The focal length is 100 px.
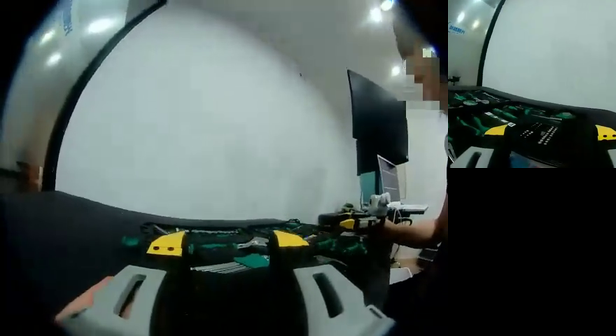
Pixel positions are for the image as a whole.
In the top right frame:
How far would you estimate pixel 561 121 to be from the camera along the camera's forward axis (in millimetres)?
240

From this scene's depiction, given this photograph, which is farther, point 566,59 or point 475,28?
point 475,28

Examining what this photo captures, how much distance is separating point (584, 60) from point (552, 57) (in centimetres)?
21.2

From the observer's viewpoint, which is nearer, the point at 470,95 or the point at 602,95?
the point at 470,95

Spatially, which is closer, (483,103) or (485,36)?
(483,103)

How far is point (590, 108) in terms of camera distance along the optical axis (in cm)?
46.5

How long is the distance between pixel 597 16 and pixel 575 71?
429 mm

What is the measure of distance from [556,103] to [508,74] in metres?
0.454

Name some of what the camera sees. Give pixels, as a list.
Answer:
- open black toolbox (587, 118)

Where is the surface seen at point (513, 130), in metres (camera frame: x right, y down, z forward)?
(-0.040, 0.091, 0.182)

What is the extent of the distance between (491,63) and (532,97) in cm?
58.2

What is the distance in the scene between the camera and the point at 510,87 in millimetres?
804

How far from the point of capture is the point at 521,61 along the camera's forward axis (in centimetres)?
75.0

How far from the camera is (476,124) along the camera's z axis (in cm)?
17.6

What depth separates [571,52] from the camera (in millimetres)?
551

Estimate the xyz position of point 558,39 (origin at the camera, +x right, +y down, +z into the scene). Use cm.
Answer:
(16.6, -29.6, 59.6)

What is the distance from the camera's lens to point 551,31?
62.3 centimetres

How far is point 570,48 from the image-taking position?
555mm
